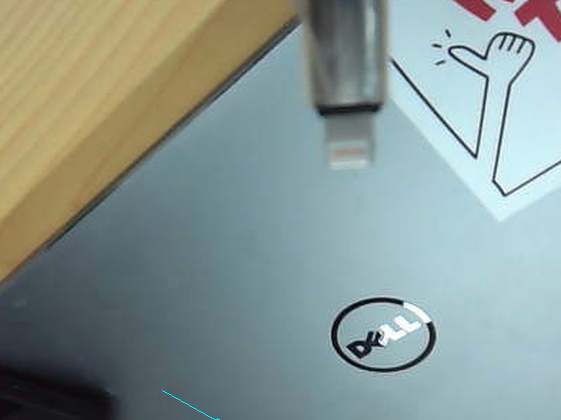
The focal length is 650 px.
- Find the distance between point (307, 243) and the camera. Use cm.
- 23.3 cm
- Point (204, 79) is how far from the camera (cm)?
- 22.3 cm
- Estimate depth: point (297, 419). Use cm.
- 28.8 cm
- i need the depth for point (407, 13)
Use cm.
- 18.5 cm
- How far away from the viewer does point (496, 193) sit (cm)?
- 21.5 cm
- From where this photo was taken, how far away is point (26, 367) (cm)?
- 28.5 cm
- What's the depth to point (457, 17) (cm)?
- 18.5 cm
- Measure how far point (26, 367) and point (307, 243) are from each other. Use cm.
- 14.4 cm
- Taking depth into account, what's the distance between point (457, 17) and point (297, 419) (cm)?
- 18.4 cm
